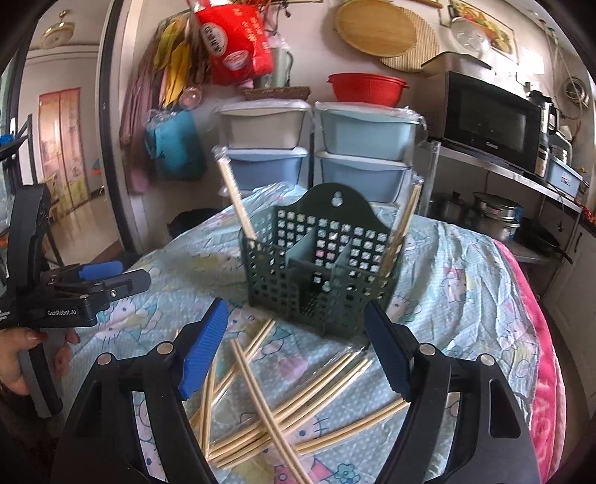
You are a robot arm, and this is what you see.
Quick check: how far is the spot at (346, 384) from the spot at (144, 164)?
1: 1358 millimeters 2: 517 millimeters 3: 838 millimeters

1

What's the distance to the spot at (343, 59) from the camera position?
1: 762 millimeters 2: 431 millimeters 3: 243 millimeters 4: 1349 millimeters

1

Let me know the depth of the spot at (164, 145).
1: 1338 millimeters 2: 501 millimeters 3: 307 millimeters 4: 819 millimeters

4

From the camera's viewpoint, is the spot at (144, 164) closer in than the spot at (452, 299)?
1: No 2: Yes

1

